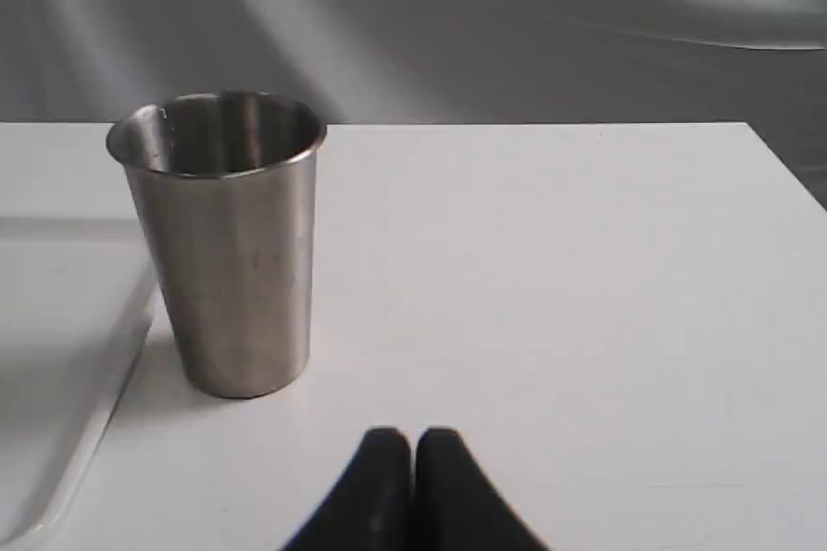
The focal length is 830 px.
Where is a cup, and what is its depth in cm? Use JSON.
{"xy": [216, 151], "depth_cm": 37.7}
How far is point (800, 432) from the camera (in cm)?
37.7
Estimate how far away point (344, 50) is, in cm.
88.4
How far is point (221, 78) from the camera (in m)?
0.895
